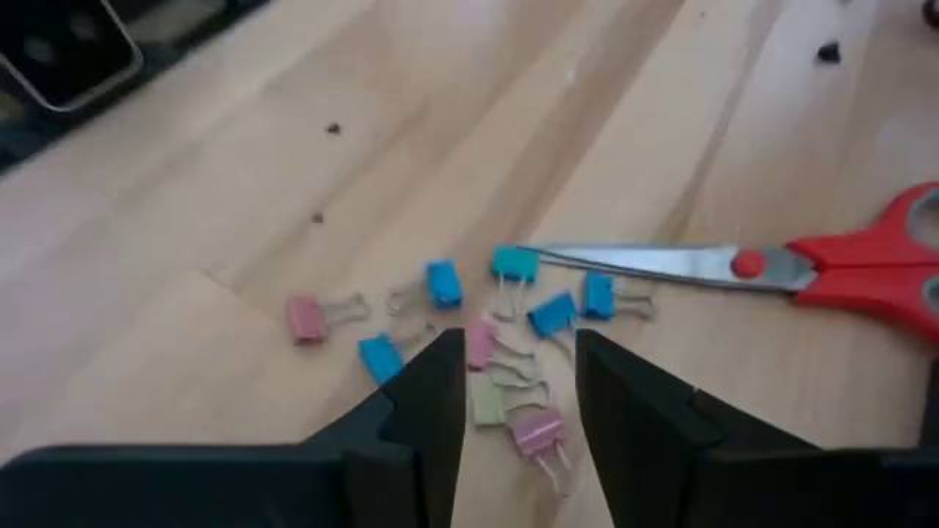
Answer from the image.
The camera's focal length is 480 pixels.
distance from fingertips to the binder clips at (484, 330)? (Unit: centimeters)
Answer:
roughly 4 centimeters
